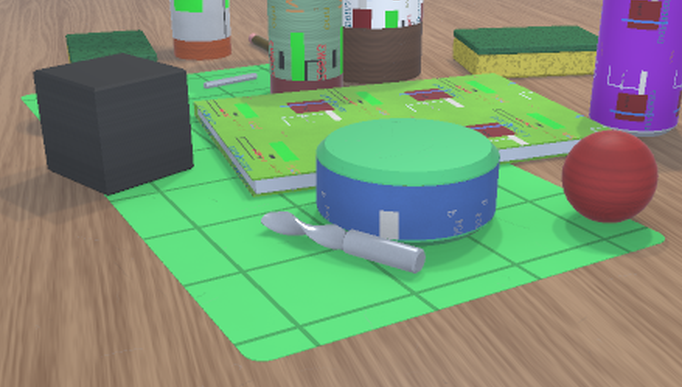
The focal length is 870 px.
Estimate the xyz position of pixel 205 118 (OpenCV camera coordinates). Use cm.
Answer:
(-8.3, -4.6, 54.0)

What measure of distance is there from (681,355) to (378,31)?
37.9cm

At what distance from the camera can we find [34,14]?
88.6 centimetres

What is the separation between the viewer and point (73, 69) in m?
0.451

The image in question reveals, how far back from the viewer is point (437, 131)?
42.0cm

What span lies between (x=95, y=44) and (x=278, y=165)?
23.5cm

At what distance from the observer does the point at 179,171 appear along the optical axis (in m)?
0.467

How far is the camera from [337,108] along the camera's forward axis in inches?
21.53

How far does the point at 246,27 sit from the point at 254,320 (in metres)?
0.550

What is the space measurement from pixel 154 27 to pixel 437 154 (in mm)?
510

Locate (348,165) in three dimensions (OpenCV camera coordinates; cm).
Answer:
(0.3, -1.2, 37.9)

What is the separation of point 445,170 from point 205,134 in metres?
0.204

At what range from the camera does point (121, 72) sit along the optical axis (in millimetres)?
446

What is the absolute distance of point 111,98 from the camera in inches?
16.68

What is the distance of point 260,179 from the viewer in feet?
1.423

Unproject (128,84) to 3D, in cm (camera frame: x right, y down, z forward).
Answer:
(-10.3, -5.3, 42.9)

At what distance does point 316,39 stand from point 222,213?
199 millimetres

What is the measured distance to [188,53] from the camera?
707 mm
